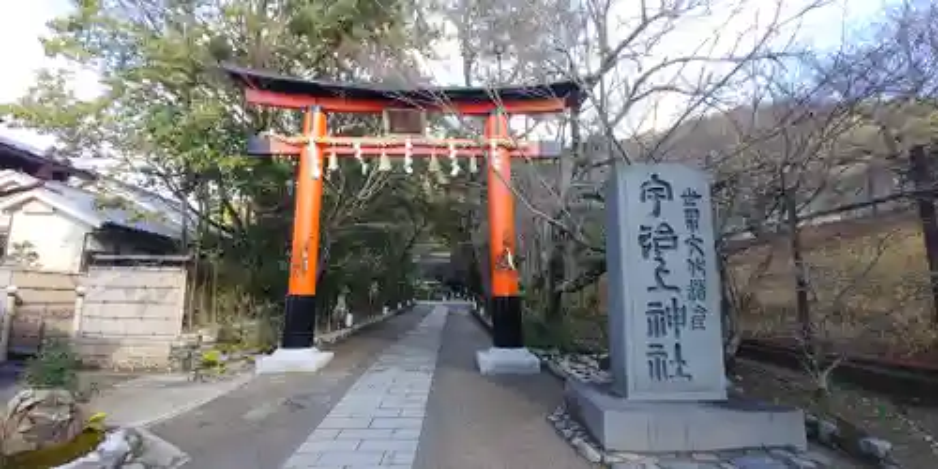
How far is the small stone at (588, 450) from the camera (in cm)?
528.9
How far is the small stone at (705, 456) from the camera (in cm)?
510.4
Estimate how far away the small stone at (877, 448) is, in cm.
506.2
